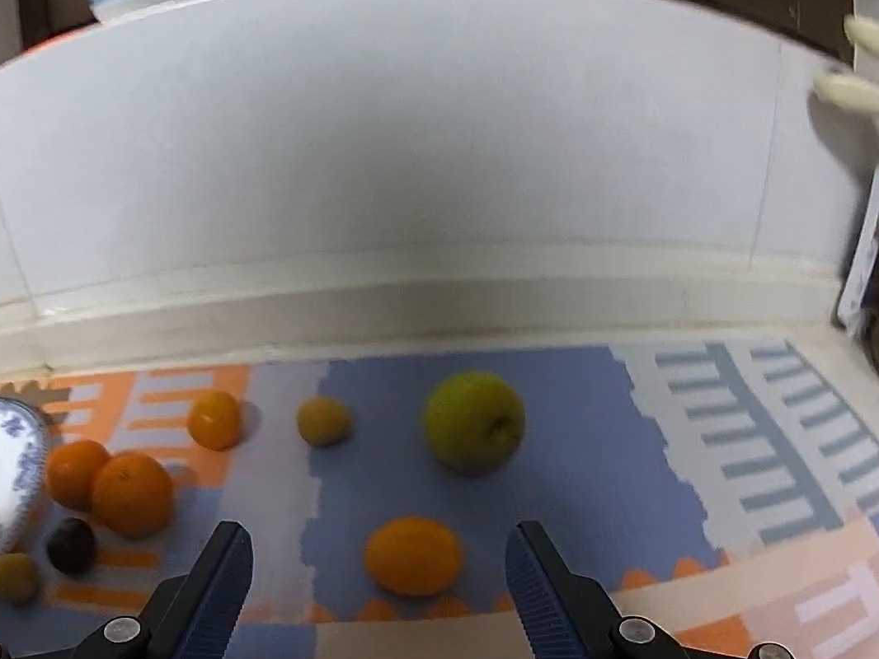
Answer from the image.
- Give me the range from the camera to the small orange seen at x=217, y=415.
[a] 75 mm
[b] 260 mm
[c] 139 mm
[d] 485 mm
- b
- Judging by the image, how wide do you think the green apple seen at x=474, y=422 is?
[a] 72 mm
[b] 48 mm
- b
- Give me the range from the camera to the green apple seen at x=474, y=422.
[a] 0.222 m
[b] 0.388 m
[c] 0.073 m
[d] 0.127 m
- a
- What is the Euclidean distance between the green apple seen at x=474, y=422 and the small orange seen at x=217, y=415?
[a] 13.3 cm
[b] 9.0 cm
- a
